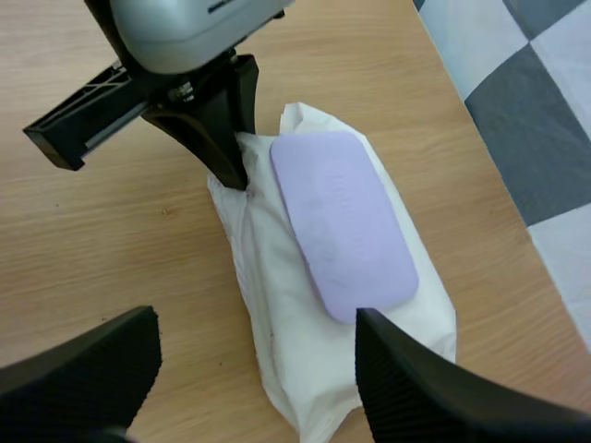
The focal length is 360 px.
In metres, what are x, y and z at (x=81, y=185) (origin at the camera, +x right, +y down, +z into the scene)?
(-0.145, -0.027, 0.238)

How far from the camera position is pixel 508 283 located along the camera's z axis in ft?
1.06

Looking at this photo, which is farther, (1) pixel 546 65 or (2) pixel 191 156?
(1) pixel 546 65

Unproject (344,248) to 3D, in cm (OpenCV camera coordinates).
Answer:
(2.6, 1.3, 20.1)

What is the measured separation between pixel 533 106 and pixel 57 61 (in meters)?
0.41

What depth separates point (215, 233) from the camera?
0.25m

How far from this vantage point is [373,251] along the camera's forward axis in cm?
20.8

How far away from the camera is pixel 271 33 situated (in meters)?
0.34

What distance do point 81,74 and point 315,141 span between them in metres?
0.19

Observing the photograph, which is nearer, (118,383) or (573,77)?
(118,383)

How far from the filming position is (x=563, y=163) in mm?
322

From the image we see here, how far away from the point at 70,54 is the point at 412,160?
0.30 meters

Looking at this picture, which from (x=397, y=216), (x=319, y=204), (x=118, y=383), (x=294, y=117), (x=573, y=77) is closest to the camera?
(x=118, y=383)

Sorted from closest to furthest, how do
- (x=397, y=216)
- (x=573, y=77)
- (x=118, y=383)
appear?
(x=118, y=383)
(x=397, y=216)
(x=573, y=77)

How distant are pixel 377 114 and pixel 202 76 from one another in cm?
21.5

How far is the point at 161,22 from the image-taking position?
10.3 cm

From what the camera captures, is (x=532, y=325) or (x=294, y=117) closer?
(x=294, y=117)

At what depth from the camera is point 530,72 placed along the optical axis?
1.084 feet

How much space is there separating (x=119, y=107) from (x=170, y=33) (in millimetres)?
48

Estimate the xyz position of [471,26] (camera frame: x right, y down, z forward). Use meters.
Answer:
(0.182, -0.209, 0.372)

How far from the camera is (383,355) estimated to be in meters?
0.09

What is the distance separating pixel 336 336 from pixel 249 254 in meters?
0.07

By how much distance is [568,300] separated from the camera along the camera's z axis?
0.33 metres
